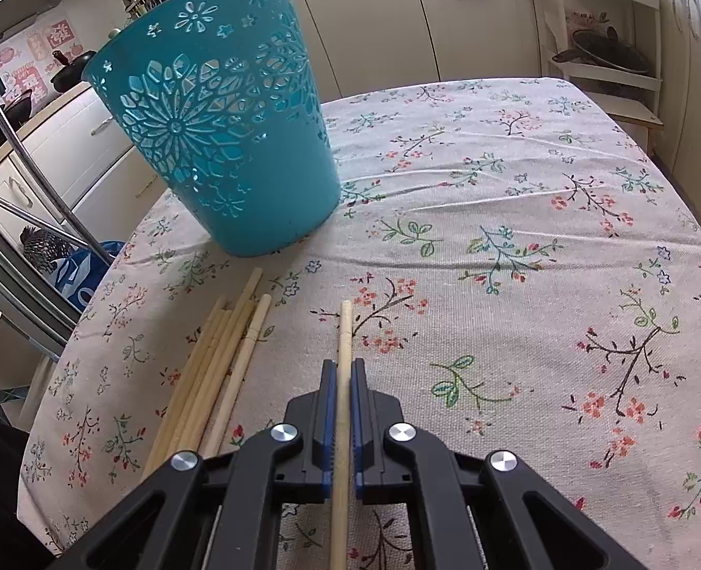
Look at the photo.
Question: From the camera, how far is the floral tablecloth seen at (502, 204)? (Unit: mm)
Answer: 167

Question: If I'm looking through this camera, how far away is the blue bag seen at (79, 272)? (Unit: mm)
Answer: 508

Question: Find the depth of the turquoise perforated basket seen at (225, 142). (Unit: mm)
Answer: 138

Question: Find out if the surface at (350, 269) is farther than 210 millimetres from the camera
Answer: no

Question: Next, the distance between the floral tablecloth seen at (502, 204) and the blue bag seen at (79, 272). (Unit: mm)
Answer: 753

